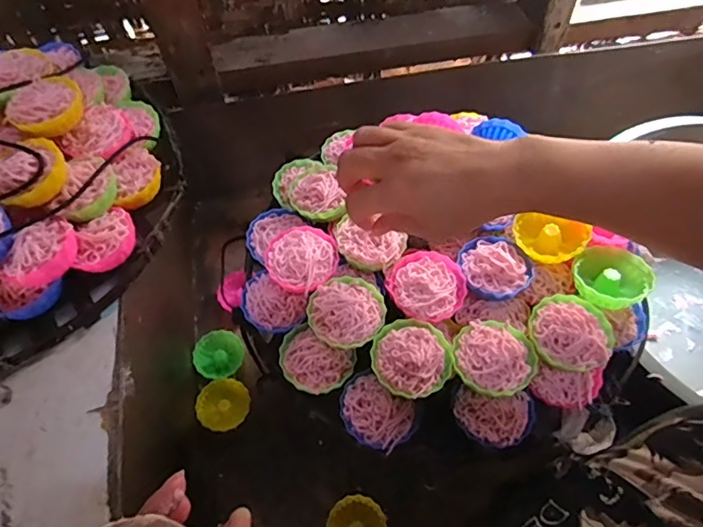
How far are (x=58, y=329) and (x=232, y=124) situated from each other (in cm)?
39.6

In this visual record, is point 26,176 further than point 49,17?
No

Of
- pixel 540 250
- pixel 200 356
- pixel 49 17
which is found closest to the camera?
pixel 540 250

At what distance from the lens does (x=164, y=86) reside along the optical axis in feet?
2.320

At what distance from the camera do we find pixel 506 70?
703mm

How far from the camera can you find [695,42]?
0.714 metres

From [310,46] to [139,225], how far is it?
408mm

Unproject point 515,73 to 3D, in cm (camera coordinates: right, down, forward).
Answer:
(22.9, -26.6, 70.5)

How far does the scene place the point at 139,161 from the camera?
0.462 meters

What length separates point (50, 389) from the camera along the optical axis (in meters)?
0.388

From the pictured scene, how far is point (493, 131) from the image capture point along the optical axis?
1.649 feet

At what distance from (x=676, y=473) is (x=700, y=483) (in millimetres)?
18

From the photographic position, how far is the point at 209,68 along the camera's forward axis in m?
0.650

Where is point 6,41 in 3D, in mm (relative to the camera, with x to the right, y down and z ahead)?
(-482, -310, 706)

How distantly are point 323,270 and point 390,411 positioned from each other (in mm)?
125

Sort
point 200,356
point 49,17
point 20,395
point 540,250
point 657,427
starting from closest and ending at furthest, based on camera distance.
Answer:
point 657,427 < point 20,395 < point 540,250 < point 200,356 < point 49,17

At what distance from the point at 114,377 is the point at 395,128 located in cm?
28.4

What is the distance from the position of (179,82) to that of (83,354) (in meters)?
0.396

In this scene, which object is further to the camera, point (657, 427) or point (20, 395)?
point (20, 395)

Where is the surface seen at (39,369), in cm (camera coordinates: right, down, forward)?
(-24.4, 8.3, 39.5)

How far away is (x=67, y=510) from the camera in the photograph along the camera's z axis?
1.126 feet

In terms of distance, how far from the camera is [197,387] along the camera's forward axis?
609 mm

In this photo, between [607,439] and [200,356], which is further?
[200,356]
